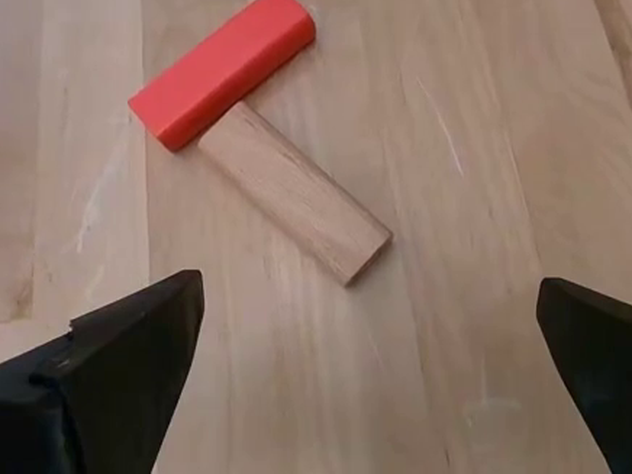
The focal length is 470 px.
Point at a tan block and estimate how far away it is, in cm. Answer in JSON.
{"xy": [294, 193], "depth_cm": 17.2}
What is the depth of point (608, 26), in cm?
18.8
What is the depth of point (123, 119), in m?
0.197
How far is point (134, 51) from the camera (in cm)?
20.5
